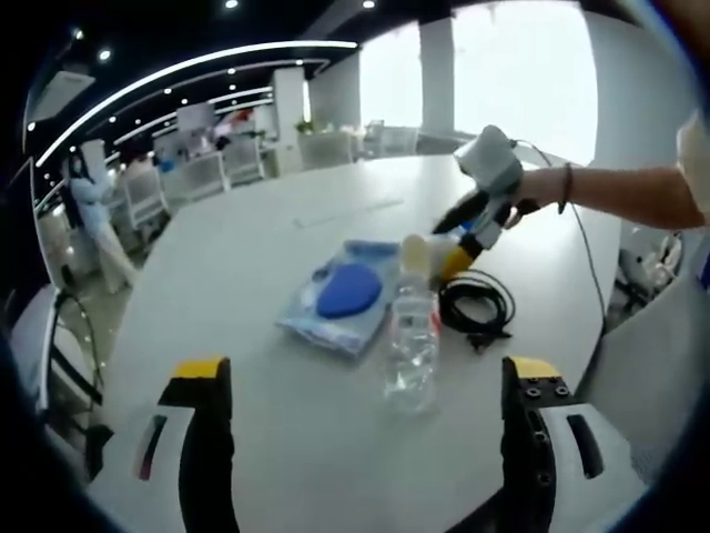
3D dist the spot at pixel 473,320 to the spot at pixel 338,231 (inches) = 13.0
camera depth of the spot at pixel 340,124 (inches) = 181.4
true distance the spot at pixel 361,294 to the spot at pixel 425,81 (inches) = 129.7
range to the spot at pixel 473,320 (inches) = 9.8
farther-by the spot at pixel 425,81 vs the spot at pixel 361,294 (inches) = 82.0
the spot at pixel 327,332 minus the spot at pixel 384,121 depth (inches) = -91.8
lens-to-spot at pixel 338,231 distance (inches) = 19.4
